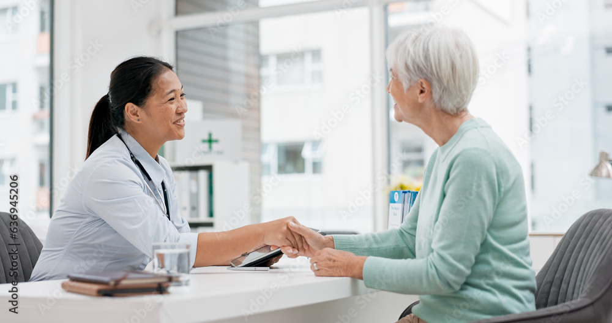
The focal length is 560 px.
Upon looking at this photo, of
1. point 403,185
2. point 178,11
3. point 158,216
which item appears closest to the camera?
point 158,216

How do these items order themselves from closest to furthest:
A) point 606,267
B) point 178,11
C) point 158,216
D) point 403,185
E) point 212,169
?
point 606,267
point 158,216
point 403,185
point 212,169
point 178,11

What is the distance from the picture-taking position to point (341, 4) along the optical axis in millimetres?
4715

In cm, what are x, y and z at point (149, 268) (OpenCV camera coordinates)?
(-45, 31, 163)

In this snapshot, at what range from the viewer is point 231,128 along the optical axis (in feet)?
14.8

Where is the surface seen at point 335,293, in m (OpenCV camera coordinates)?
(0.07, 0.32, 1.37)

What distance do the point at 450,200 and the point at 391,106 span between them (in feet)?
10.8

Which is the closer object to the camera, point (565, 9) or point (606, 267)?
point (606, 267)

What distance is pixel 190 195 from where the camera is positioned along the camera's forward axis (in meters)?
4.48

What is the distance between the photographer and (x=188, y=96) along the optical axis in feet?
17.5

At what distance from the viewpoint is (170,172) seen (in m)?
2.07

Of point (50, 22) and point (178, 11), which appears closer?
point (50, 22)

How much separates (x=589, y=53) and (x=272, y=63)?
2.52 meters

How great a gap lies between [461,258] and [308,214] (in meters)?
3.57

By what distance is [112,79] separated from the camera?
1953 mm

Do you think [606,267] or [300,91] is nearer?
[606,267]

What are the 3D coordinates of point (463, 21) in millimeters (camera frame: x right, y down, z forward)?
(1225, -1089, 4375)

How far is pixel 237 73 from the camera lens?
5168 mm

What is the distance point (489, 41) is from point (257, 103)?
2019mm

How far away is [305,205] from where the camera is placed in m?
4.82

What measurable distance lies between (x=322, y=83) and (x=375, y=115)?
561 millimetres

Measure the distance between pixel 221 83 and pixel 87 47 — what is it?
120cm

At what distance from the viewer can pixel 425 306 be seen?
1422mm
